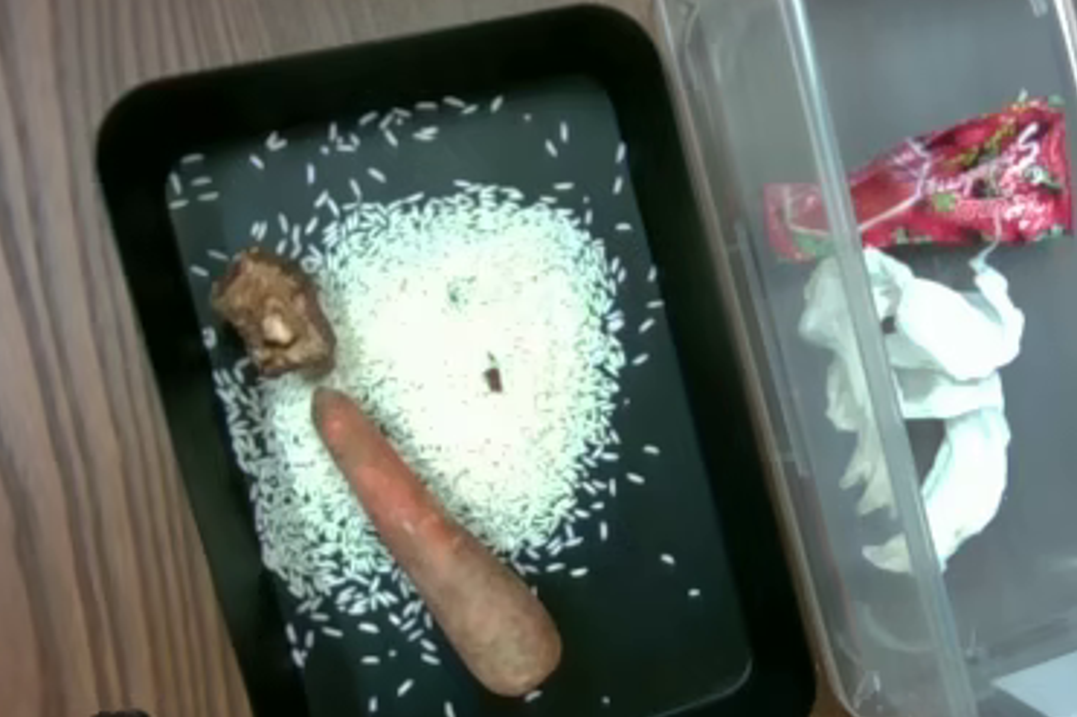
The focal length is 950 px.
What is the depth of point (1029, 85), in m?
0.412
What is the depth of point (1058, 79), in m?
0.415
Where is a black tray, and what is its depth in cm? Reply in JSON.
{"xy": [677, 689], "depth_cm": 37.2}
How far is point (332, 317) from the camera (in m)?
0.343
